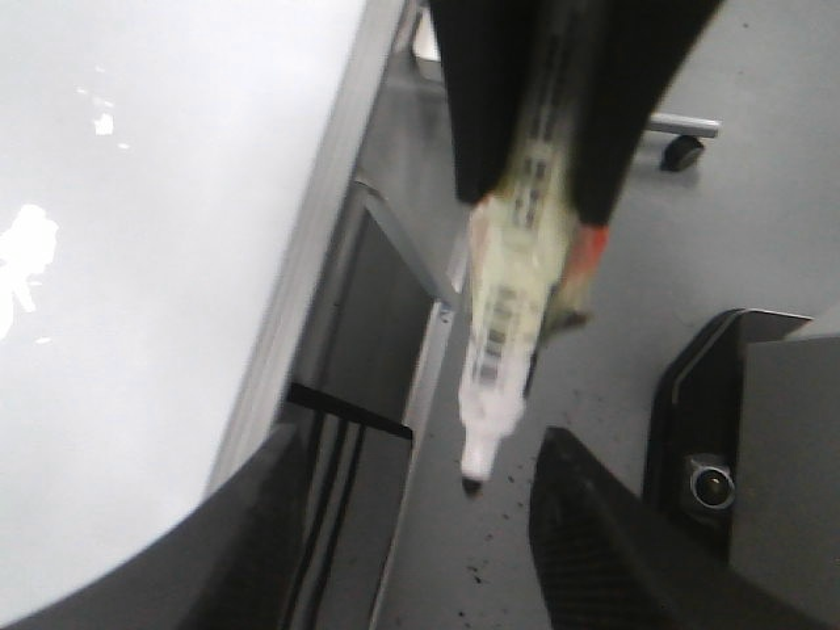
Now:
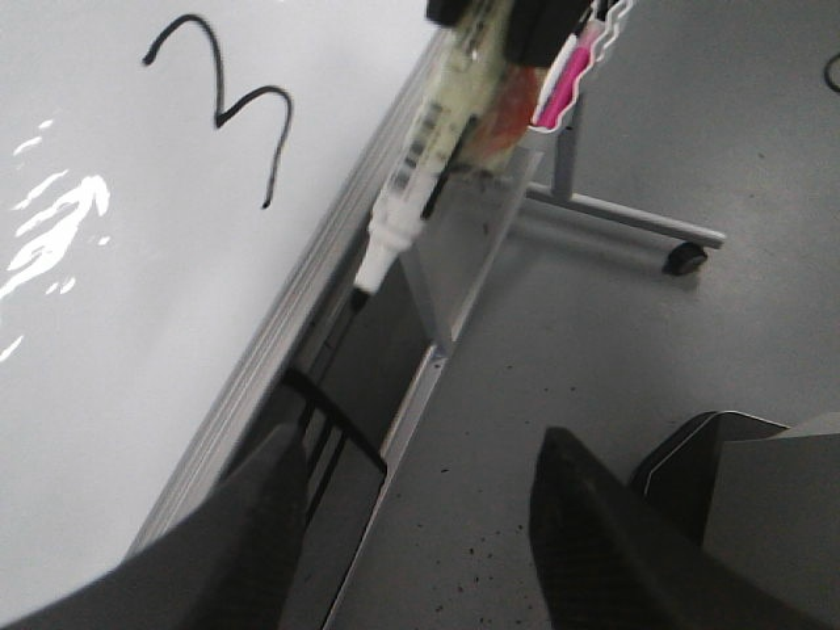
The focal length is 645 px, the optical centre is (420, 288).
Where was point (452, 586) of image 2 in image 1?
[495, 519]
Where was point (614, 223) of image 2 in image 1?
hidden
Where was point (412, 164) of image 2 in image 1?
moved
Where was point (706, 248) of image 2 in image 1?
[702, 139]
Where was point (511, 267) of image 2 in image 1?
hidden
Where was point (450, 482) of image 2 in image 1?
hidden
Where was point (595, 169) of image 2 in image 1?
hidden
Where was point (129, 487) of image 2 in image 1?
hidden
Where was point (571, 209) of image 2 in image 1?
hidden
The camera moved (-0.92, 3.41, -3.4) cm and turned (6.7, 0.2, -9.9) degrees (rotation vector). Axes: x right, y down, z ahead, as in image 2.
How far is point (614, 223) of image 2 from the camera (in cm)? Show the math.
In image 1: hidden, so can't triangulate
Depth: about 124.7 cm
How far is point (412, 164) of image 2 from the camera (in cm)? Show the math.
In image 1: it moved, so can't triangulate
Depth: about 16.0 cm
